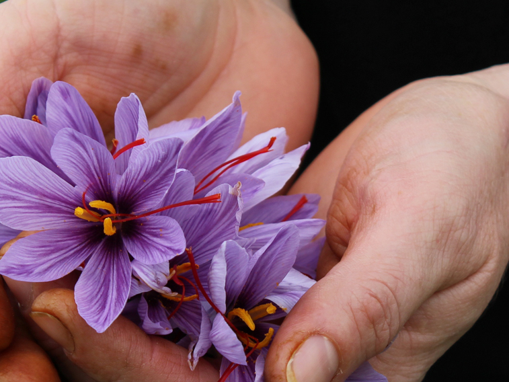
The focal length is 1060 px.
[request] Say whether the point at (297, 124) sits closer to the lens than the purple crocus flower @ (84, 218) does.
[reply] no
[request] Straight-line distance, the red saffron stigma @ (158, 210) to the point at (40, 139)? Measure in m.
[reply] 0.038 meters
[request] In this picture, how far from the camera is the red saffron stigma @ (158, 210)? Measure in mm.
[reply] 274 millimeters
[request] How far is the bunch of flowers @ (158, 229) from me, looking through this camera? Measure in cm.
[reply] 26.8 centimeters
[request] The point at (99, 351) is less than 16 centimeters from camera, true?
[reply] no
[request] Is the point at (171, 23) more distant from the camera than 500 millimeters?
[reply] no
